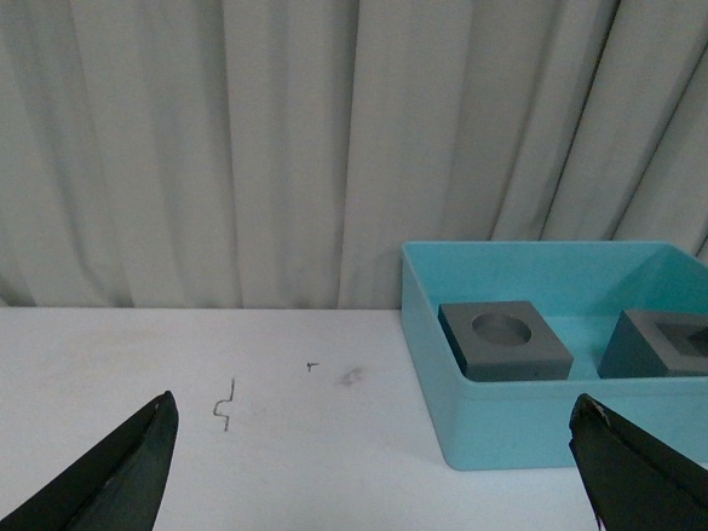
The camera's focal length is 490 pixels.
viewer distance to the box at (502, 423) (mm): 358
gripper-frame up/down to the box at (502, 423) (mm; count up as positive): -191
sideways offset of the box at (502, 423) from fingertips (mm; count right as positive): +127
